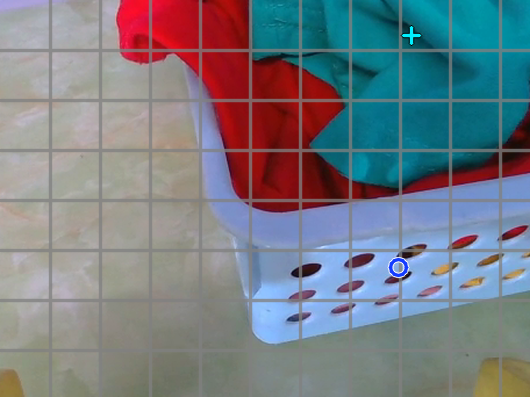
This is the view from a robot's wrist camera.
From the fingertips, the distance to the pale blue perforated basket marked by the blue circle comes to 2.4 inches.
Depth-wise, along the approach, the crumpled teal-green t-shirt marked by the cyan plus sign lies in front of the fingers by 2.7 inches.
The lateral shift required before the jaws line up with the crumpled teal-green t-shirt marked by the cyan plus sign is 1.9 inches to the right.
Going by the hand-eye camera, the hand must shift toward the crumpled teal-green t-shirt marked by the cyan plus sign up.
